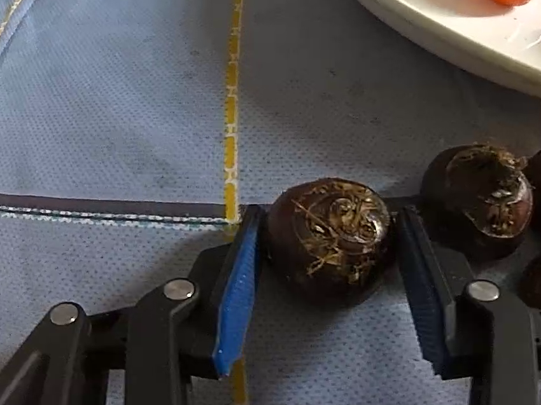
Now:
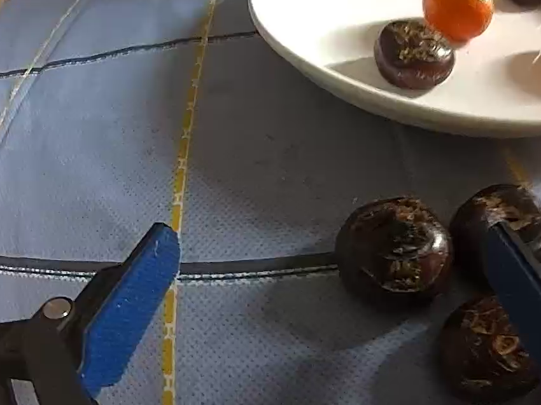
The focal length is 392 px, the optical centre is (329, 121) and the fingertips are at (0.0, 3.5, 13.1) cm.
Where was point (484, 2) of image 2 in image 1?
out of view
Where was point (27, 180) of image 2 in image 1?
[35, 104]
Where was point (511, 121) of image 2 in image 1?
out of view
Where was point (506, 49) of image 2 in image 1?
out of view
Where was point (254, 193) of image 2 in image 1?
[319, 129]
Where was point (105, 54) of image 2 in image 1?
out of view
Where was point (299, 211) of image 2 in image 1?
[371, 151]
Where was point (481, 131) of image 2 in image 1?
out of view
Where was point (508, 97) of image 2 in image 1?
out of view
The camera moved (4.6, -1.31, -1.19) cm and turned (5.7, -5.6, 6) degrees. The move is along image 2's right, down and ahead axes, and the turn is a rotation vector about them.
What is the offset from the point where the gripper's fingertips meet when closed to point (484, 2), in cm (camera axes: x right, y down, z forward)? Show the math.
Match in image 1: out of view, so can't triangulate
Depth by eye ≈ 21.3 cm
Right of the camera ≈ 9.2 cm
Down from the camera ≈ -7.1 cm
Offset = (right, down, depth) - fingertips = (9.2, -7.1, 21.3) - (0.0, 3.5, 13.1) = (9.2, -10.6, 8.2) cm
Is that point where the fingertips would close? no
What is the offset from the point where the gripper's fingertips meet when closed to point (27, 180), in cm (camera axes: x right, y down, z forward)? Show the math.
Match in image 1: (35, 104)
Lens distortion: too large to triangulate
Depth by eye ≈ 17.0 cm
Right of the camera ≈ -17.0 cm
Down from the camera ≈ 3.3 cm
Offset = (right, down, depth) - fingertips = (-17.0, 3.3, 17.0) - (0.0, 3.5, 13.1) = (-17.0, -0.2, 3.9) cm
Is that point where the fingertips would close? no
